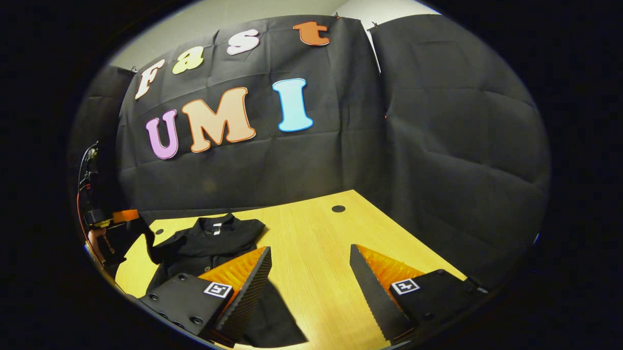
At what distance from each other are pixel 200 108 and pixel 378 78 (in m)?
0.981

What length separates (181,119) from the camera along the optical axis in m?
0.636

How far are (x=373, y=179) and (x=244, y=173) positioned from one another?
0.683 meters

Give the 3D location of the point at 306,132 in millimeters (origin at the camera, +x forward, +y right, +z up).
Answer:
(759, -20, 229)

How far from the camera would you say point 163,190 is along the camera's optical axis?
693 millimetres

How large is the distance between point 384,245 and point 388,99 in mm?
864

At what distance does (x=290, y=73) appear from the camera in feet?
2.222

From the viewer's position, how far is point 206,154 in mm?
711

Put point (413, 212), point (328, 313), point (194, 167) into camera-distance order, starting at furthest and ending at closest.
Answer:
point (413, 212) > point (194, 167) > point (328, 313)

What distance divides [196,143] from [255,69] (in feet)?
1.673

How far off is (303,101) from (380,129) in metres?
0.440

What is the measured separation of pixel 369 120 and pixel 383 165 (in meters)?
0.293

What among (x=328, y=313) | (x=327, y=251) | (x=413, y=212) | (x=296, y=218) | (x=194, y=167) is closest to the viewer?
(x=328, y=313)

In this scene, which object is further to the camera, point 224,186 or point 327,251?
point 224,186

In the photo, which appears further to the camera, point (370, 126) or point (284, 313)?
point (370, 126)

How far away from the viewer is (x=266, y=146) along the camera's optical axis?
0.747 m

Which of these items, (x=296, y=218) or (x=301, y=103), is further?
(x=301, y=103)

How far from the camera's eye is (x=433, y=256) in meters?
0.288

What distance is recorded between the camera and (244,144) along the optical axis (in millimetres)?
730

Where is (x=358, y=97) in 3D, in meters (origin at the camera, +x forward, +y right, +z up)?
(0.764, 0.246, 0.464)

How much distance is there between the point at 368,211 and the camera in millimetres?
579

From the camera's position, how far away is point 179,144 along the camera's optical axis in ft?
2.190

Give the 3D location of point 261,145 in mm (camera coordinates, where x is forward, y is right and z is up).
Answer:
(742, -230, 157)
